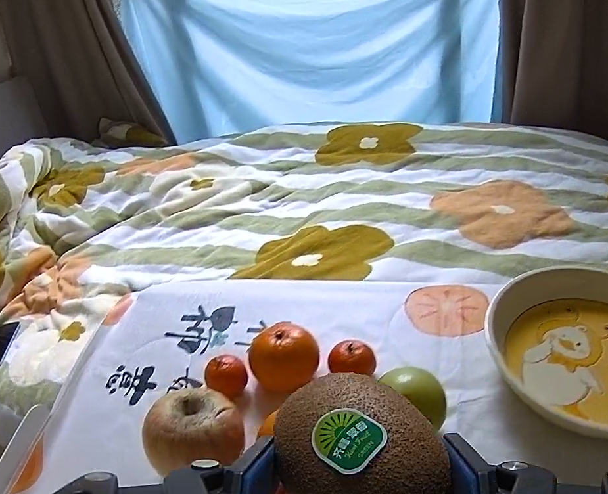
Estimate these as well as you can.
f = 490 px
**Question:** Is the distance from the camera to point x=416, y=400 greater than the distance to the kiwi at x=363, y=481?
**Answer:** yes

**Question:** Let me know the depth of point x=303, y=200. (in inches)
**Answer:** It's roughly 43.6 in from the lens.

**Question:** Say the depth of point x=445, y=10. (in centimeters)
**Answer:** 147.2 cm.

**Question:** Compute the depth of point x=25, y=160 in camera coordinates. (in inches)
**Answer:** Maybe 42.8 in.

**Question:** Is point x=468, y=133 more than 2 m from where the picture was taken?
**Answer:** no

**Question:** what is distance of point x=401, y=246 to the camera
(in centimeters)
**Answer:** 86.7 cm from the camera.

